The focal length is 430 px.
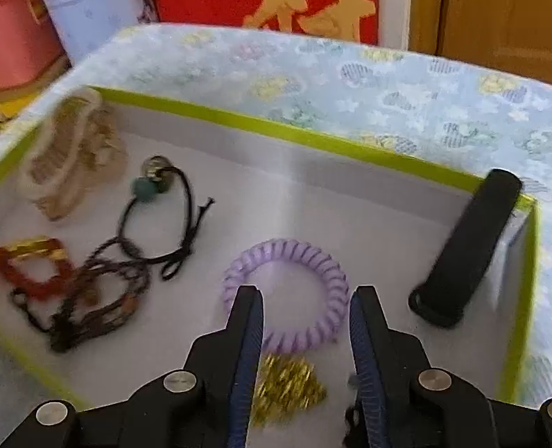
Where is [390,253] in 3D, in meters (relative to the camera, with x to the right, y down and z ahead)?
(0.051, 0.013, 0.187)

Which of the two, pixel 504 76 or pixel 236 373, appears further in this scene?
pixel 504 76

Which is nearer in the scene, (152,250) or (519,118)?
(152,250)

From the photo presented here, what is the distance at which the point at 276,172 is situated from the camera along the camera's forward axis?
0.223m

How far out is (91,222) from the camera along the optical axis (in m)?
0.219

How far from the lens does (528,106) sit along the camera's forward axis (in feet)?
0.799

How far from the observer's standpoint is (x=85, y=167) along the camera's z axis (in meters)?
0.214

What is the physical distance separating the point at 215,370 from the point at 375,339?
0.120 ft

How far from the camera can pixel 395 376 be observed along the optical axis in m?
0.082

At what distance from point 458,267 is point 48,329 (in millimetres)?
174

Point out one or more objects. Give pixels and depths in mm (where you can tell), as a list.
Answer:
- dark beaded bracelet [98, 296]
- purple coil tie [285, 289]
- tray [213, 375]: 85 mm
- black band [472, 255]

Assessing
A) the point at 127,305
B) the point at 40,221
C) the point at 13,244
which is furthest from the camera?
the point at 40,221

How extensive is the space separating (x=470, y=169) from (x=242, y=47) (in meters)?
0.206

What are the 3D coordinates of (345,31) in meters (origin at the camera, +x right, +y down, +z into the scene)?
(0.121, -0.346, 0.704)

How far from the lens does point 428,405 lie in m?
0.071

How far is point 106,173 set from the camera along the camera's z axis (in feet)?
0.747

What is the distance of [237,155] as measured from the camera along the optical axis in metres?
0.230

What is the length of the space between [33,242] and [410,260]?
191mm
